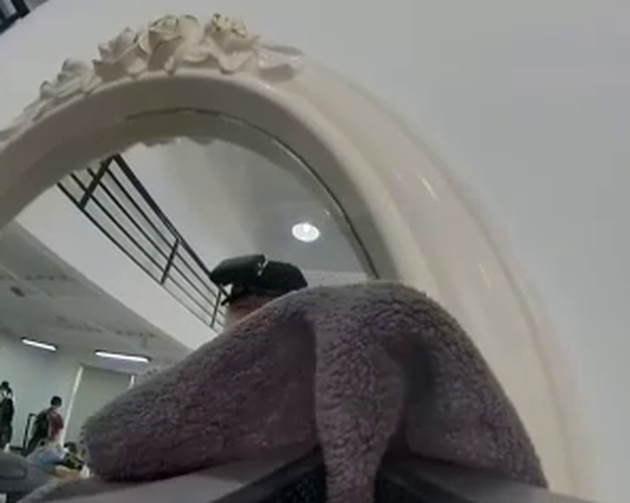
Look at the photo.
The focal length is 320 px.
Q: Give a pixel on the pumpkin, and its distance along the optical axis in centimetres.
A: Pumpkin not found
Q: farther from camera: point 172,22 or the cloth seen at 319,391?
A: point 172,22
